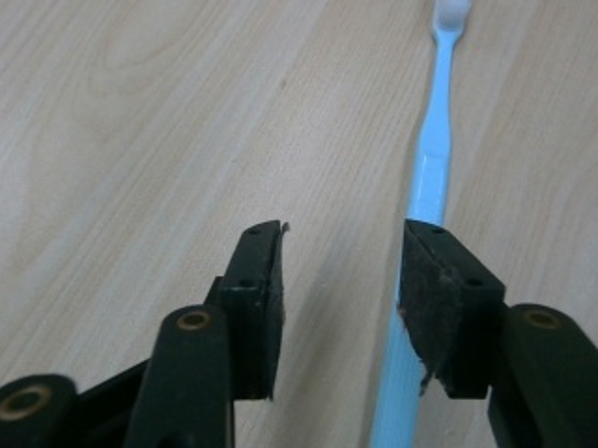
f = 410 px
depth check: the surface at (550,133) beyond the surface at (369,407)?
yes
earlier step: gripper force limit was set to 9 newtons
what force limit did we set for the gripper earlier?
9 newtons
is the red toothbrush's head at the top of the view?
it's at the top, but the toothbrush is light blue
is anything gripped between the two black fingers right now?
no, nothing between them
From this vantage point, how far off is the handle at pixel (423,196) (centimetres)?
Looks like 14.3 cm.
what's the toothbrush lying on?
the toothbrush is on a light wood-grain surface.
